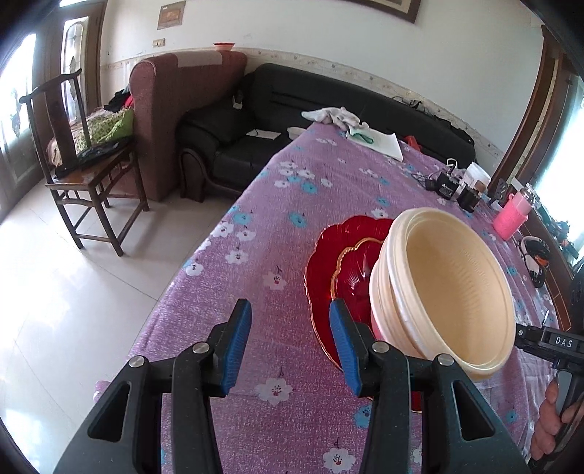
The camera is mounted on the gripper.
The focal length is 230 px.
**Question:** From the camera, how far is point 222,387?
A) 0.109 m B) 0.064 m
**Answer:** B)

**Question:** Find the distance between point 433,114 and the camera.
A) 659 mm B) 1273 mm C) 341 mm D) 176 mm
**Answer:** B)

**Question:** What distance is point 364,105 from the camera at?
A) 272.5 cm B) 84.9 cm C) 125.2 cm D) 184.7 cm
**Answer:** C)

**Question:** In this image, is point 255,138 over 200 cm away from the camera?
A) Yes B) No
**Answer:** B)

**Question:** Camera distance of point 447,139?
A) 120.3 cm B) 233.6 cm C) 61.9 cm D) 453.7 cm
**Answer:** A)

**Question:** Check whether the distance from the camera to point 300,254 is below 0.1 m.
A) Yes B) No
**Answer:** B)

